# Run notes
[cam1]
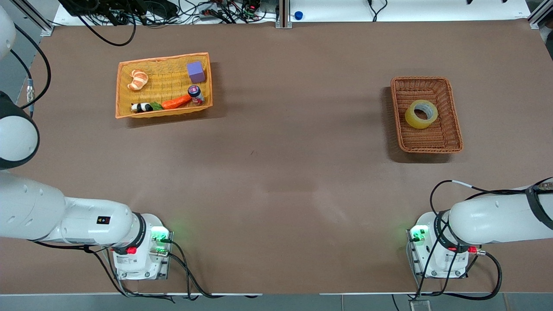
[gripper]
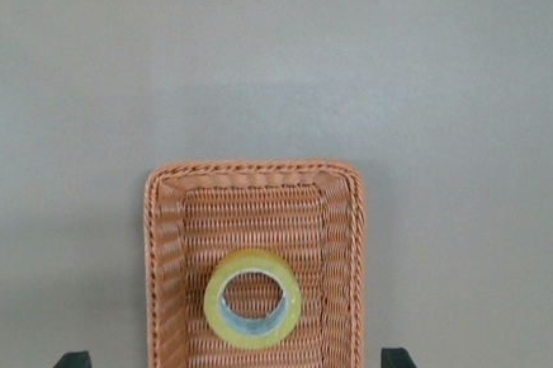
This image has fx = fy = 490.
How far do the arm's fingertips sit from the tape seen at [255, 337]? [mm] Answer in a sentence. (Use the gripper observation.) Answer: The separation between the fingertips and the tape seen at [255, 337] measures 430 millimetres.
